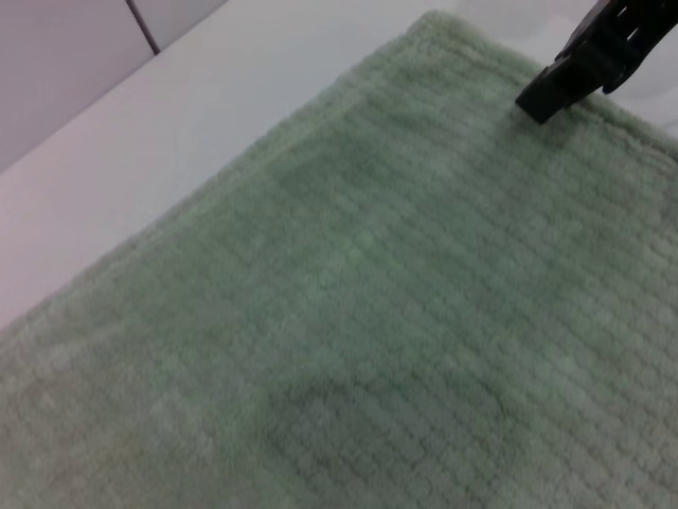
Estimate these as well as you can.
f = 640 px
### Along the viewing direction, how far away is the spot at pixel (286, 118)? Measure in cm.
36.6 centimetres

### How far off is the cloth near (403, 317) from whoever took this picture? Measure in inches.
11.6 inches

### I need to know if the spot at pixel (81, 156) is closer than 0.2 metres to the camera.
no

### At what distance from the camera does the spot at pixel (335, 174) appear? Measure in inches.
13.4 inches

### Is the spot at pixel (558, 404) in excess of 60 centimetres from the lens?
no

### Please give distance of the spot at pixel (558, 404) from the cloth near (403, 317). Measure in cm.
7.4 centimetres

